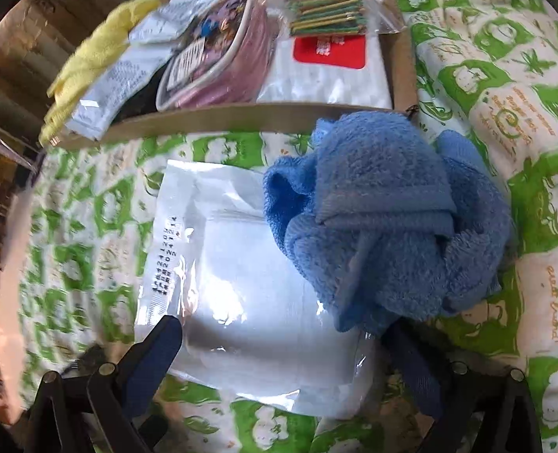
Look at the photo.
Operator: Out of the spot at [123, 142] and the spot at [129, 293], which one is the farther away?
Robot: the spot at [123, 142]
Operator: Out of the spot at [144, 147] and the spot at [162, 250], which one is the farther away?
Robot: the spot at [144, 147]
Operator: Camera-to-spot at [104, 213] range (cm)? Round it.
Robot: The depth is 12 cm.
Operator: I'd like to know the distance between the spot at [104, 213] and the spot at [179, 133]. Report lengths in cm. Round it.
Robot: Around 7 cm.
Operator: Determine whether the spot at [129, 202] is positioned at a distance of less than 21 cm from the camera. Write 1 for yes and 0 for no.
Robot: 1
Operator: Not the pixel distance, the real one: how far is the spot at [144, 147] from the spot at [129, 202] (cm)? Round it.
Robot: About 4 cm.
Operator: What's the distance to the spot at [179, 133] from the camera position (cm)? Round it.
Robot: 12 cm, roughly.
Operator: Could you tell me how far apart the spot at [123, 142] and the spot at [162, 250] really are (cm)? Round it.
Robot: Roughly 9 cm.
